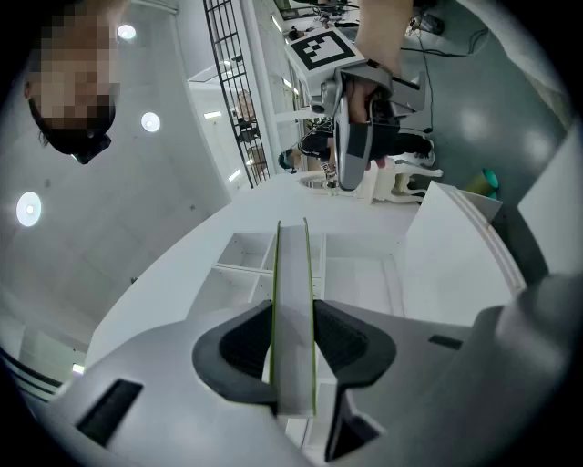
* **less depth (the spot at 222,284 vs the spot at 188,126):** the spot at 222,284
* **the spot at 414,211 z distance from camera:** 1.18m
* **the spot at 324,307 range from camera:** 0.08m
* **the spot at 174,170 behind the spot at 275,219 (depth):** 2.04m
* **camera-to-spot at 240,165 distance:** 4.77m
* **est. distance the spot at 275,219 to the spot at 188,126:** 4.92m
